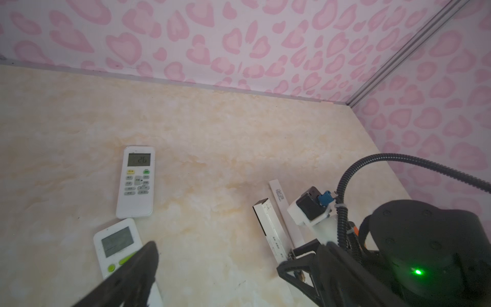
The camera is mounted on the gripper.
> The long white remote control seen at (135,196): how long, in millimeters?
129 mm
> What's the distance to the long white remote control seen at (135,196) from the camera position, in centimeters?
29.9 cm
